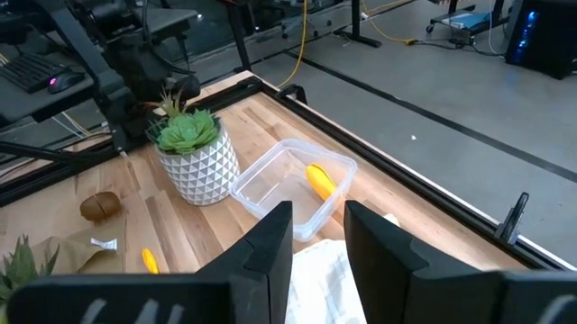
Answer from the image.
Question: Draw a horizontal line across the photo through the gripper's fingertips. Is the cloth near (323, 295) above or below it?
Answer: below

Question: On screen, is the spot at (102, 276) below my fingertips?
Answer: yes

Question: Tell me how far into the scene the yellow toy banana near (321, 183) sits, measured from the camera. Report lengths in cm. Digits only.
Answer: 51

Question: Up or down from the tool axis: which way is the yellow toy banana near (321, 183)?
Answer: down

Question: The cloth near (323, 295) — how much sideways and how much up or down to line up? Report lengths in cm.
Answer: right 3, then down 24

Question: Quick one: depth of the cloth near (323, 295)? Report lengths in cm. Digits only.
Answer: 38

